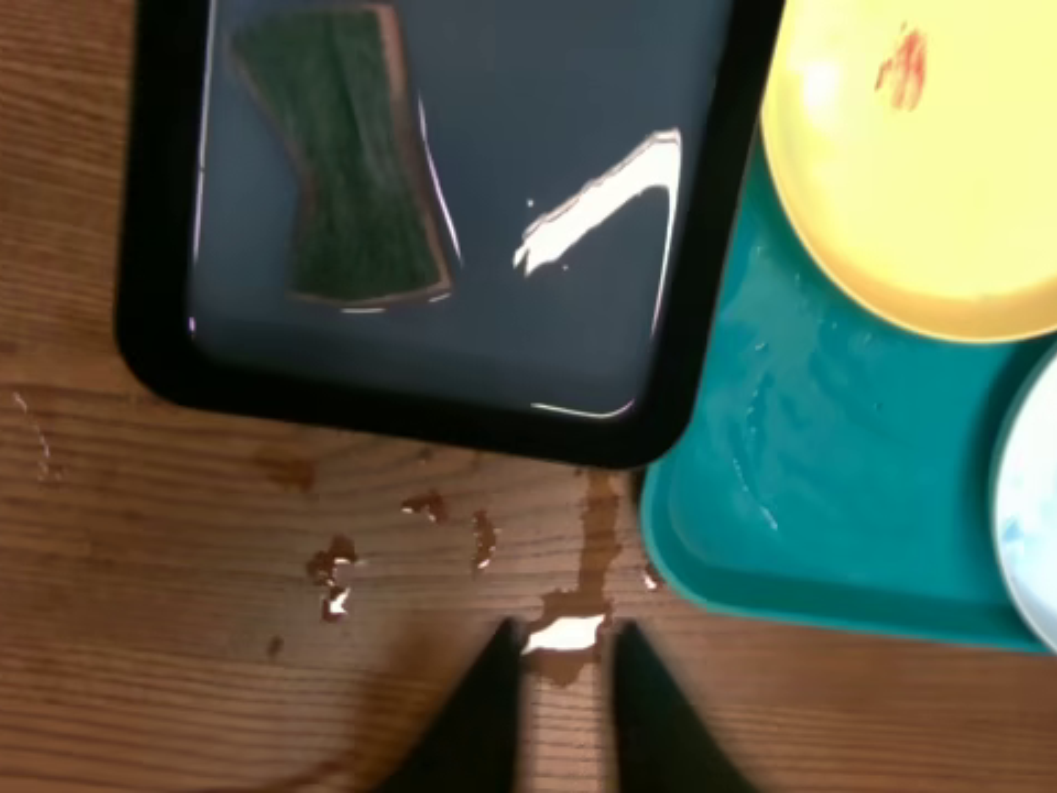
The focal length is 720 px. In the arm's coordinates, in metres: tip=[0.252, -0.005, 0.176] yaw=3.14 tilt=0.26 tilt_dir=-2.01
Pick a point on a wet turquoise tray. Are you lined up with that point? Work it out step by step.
Wet turquoise tray: at (813, 505)
Spot straight below the gripper: (514, 380)
Error right in the picture ≈ 0.125 m
Error up in the picture ≈ -0.056 m
Picture right, in the arm's axes = (cos(yaw), sin(yaw)) = (cos(3.14), sin(3.14)) = (-1.000, 0.002)
Picture up, in the arm's axes = (-sin(yaw), cos(yaw)) = (-0.002, -1.000)
Move = error right × picture right + error up × picture up = 0.125 × (-1.000, 0.002) + (-0.056) × (-0.002, -1.000) = (-0.125, 0.056) m
New position = tip + move = (0.252, -0.005) + (-0.125, 0.056) = (0.127, 0.051) m
Length of the move = √((-0.125)² + 0.056²) = 0.137 m
Lined up (within 0.02 m)? 0.137 ≥ 0.02, so no
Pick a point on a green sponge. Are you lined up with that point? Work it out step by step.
Green sponge: at (318, 56)
Spot straight below the gripper: (514, 380)
Error right in the picture ≈ -0.059 m
Error up in the picture ≈ 0.106 m
Picture right, in the arm's axes = (cos(yaw), sin(yaw)) = (cos(3.14), sin(3.14)) = (-1.000, 0.002)
Picture up, in the arm's axes = (-sin(yaw), cos(yaw)) = (-0.002, -1.000)
Move = error right × picture right + error up × picture up = -0.059 × (-1.000, 0.002) + 0.106 × (-0.002, -1.000) = (0.059, -0.106) m
New position = tip + move = (0.252, -0.005) + (0.059, -0.106) = (0.311, -0.111) m
Length of the move = √(0.059² + (-0.106)²) = 0.121 m
Lined up (within 0.02 m)? 0.121 ≥ 0.02, so no
